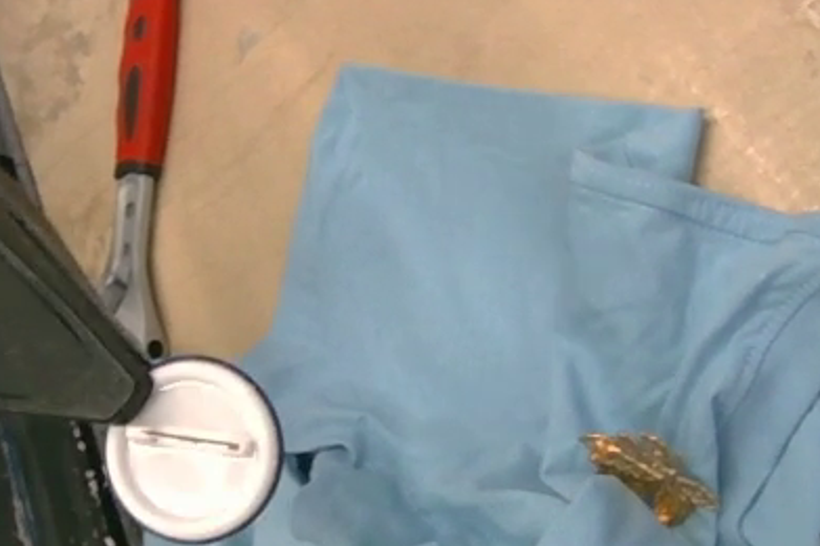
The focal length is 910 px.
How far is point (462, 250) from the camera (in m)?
0.35
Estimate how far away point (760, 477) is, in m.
0.27
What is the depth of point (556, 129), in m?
0.33
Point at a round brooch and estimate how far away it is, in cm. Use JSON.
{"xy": [191, 448], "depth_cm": 21.3}
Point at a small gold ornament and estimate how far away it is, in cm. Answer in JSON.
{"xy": [646, 473], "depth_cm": 27.3}
